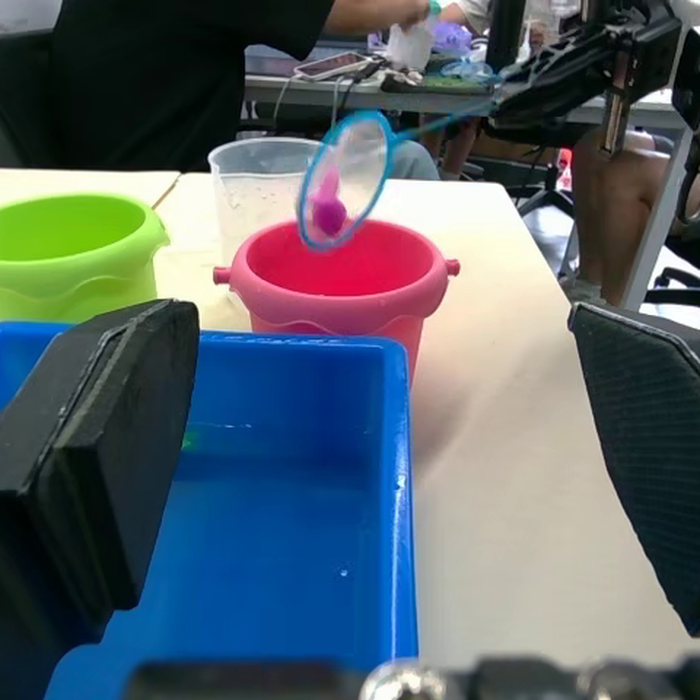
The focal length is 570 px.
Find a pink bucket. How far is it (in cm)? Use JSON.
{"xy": [385, 276], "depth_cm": 34.3}
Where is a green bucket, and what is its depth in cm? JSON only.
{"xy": [48, 276], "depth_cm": 29.6}
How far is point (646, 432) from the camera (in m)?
0.077
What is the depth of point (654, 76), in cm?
28.7
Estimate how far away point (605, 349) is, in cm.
8.8
